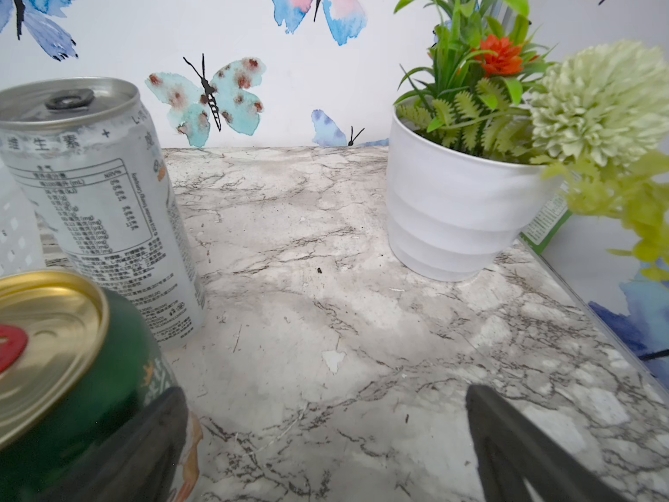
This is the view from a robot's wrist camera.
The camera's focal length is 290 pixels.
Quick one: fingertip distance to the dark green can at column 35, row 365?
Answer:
7.9 cm
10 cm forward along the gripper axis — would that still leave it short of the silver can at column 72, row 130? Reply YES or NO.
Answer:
NO
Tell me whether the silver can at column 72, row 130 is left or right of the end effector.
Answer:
left
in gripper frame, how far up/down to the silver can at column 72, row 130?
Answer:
up by 7.3 cm
